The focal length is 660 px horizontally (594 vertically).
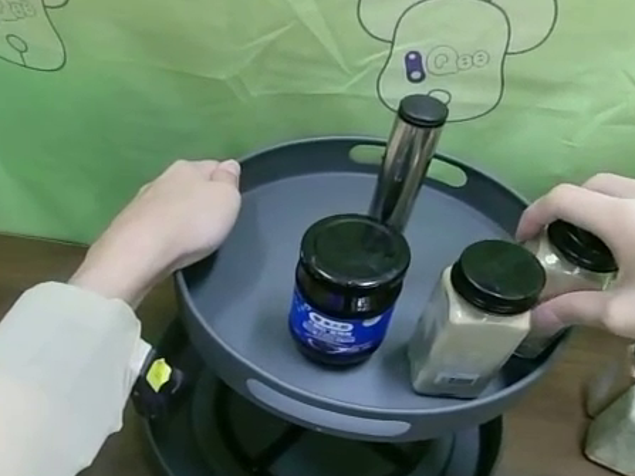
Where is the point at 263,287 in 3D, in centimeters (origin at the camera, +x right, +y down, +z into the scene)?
(-3.5, 3.6, 42.0)

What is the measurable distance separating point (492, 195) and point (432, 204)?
0.05 metres

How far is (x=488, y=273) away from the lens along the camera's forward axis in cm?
30.7

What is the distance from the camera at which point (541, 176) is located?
19.94 inches

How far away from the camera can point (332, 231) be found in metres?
0.34

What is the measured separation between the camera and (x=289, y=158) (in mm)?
494

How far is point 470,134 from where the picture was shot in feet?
1.64

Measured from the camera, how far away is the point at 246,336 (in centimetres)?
39.0

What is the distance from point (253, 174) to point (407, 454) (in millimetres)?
288

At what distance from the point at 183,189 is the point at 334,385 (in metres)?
0.15

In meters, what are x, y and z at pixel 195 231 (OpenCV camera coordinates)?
(-0.068, -0.004, 0.365)

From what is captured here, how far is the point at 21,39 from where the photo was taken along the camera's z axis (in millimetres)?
503

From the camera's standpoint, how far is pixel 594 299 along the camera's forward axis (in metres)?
0.32

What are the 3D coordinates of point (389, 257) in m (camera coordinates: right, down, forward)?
(0.036, 0.011, 0.332)

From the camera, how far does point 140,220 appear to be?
35.5cm
